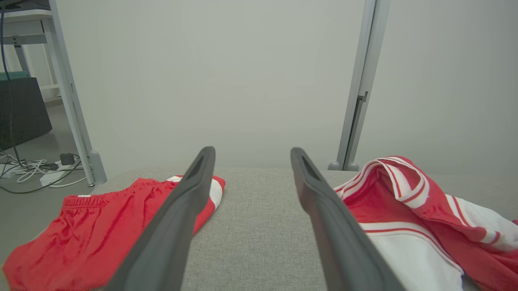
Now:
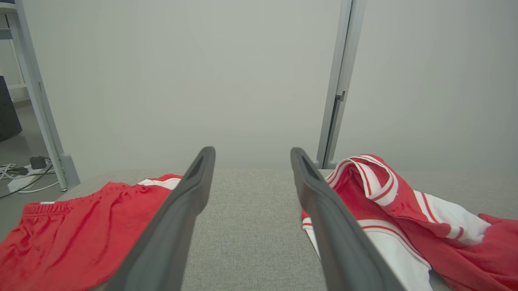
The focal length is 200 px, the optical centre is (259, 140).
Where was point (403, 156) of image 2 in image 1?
[428, 159]
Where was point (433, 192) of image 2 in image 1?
[464, 196]
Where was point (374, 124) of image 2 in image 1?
[398, 125]
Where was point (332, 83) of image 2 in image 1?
[354, 84]
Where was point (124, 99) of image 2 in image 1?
[149, 99]
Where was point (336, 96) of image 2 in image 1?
[359, 96]
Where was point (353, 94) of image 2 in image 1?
[376, 95]
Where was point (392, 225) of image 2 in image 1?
[422, 228]
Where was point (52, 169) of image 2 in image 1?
[81, 166]
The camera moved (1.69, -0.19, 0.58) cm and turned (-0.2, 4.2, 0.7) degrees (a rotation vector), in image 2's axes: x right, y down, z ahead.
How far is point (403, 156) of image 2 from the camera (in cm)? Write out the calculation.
Same point in image 1: (428, 159)
Lens distortion: small
Corrected for the turn = (428, 159) rotated by (0.2, -4.2, -0.7) degrees = (404, 155)
Disparity in x = 404 - 403 = 1 px, too small to triangulate
Depth by eye ≈ 76.0 cm
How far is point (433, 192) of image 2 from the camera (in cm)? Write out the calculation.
Same point in image 1: (464, 196)
Lens distortion: too large to triangulate
Depth by eye ≈ 38.0 cm
